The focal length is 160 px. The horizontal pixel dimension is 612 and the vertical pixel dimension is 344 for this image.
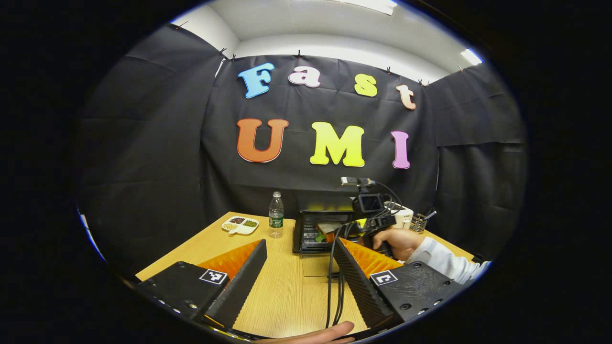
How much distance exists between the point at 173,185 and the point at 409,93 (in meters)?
1.768

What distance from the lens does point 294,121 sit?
84.4cm

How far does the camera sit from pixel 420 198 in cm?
85.0

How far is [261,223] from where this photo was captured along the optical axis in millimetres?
673

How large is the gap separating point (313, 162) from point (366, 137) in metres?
0.378

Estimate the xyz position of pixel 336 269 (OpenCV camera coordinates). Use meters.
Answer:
(0.097, 0.317, 0.365)

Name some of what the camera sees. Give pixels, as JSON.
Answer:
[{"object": "electric oven", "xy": [306, 229]}, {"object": "wooden table", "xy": [287, 296]}, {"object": "clear water bottle", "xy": [276, 215]}]

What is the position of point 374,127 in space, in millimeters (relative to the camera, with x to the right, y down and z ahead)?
(454, -351, 860)

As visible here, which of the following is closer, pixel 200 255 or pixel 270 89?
pixel 200 255

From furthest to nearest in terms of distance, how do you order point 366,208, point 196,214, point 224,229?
point 196,214, point 224,229, point 366,208

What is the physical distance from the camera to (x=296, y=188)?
0.846 meters

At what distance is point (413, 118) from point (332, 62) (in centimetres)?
77.1

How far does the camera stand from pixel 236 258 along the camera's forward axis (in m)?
0.097

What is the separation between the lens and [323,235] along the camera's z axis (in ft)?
1.573

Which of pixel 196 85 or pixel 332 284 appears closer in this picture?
pixel 332 284

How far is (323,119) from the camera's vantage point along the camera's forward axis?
0.854 meters

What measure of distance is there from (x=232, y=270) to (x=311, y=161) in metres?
0.798

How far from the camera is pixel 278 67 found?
811mm
